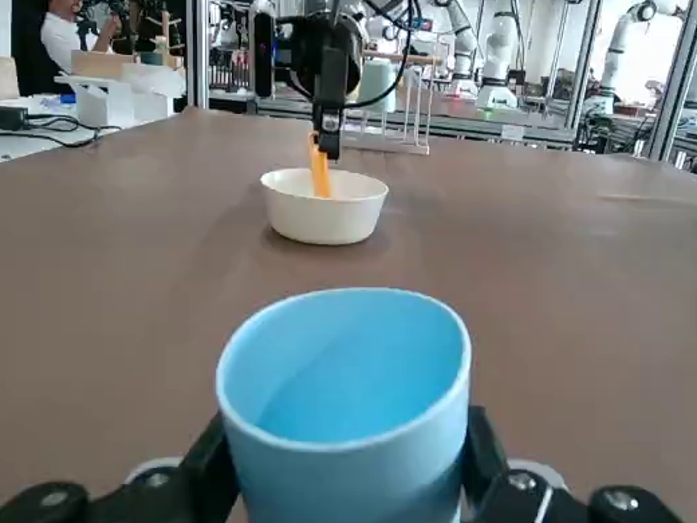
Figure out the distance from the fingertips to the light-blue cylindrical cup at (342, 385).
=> ~0.018 m
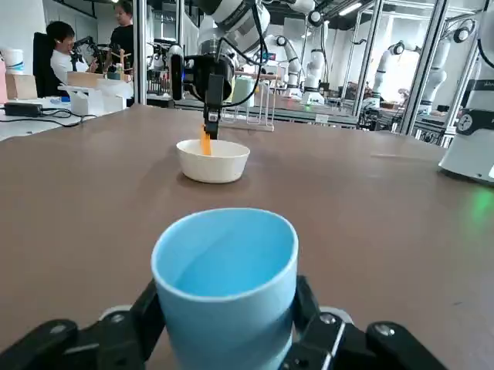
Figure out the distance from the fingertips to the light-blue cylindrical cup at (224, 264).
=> ~0.020 m
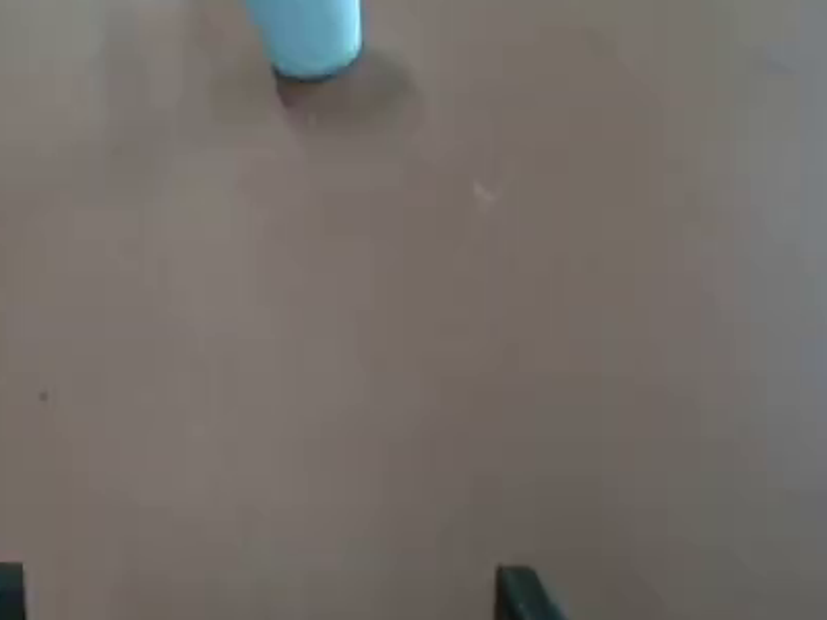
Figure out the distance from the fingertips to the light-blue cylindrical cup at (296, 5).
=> ~0.361 m
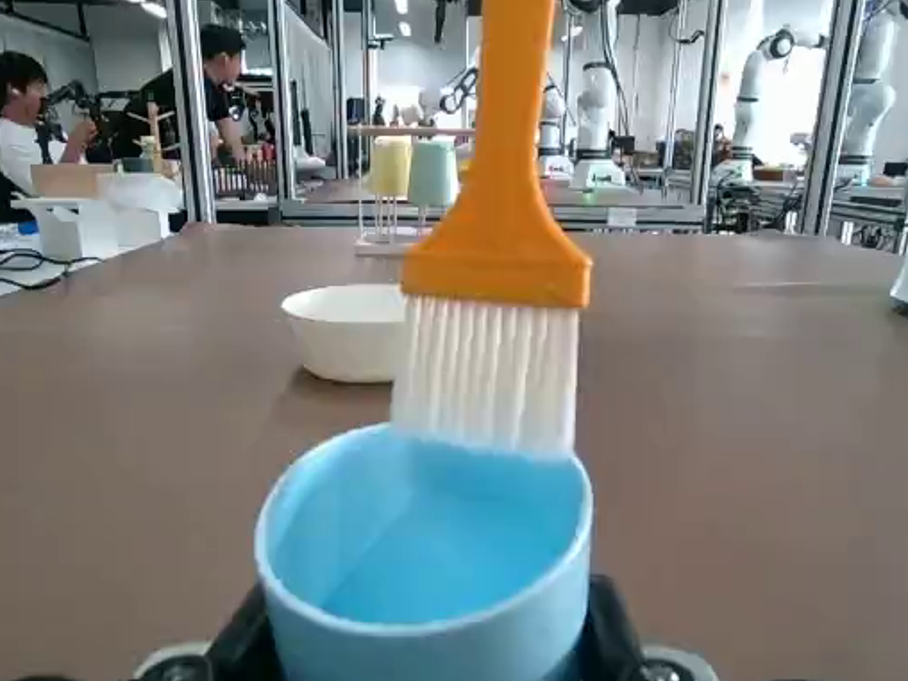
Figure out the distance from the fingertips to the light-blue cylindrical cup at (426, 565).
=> ~0.013 m
